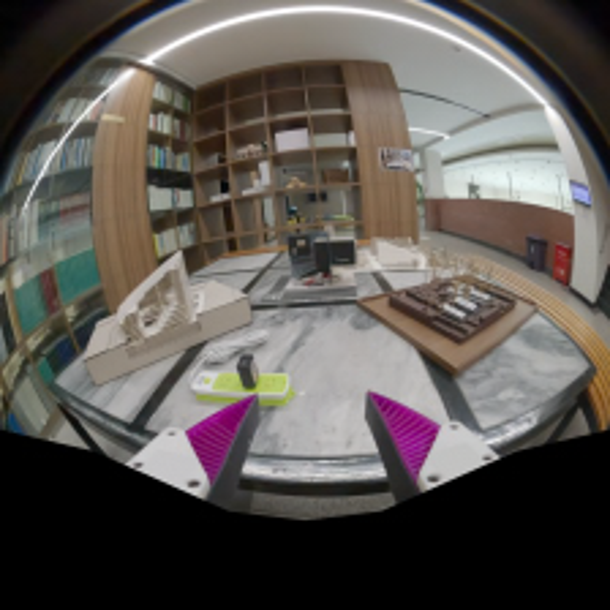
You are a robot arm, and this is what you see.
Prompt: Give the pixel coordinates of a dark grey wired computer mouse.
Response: I can't find the dark grey wired computer mouse in this picture.

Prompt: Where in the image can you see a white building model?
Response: (151, 322)

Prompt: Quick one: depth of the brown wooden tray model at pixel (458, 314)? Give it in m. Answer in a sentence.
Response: The camera is separated from the brown wooden tray model at pixel (458, 314) by 0.54 meters.

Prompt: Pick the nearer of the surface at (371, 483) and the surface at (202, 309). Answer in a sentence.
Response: Checking the surface at (371, 483) against the surface at (202, 309), the one with less depth is the surface at (371, 483).

